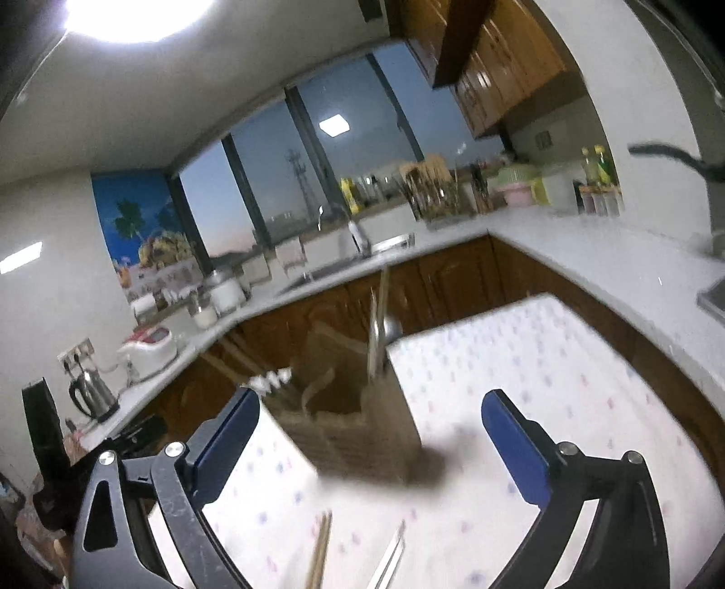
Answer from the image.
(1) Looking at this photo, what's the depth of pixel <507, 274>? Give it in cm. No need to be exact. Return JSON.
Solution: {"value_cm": 105}
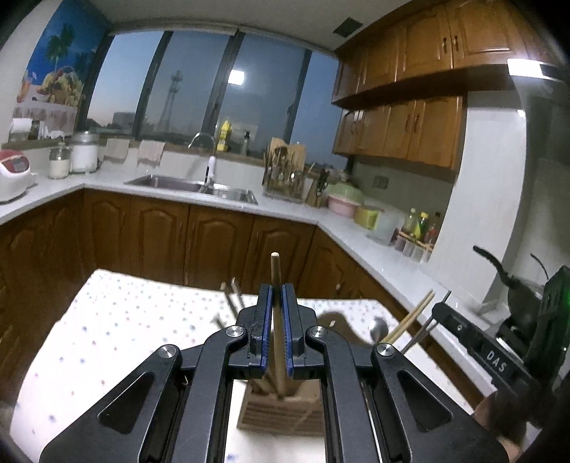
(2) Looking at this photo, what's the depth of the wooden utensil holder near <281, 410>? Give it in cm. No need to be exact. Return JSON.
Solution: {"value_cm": 17}
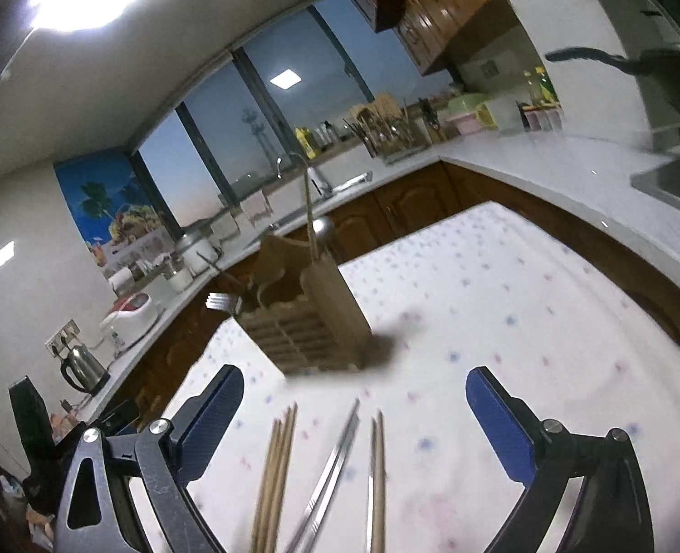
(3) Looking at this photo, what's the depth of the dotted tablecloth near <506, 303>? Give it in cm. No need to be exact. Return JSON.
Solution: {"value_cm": 28}
